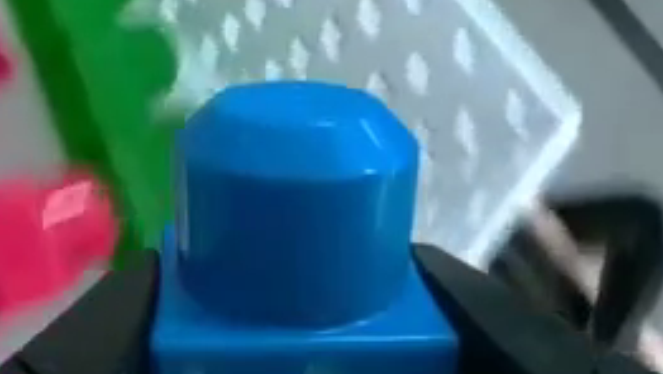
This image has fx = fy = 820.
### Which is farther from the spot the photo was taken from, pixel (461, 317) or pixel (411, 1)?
Pixel (411, 1)

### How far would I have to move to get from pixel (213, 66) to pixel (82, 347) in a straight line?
217 millimetres

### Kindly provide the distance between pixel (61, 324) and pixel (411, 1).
148 millimetres

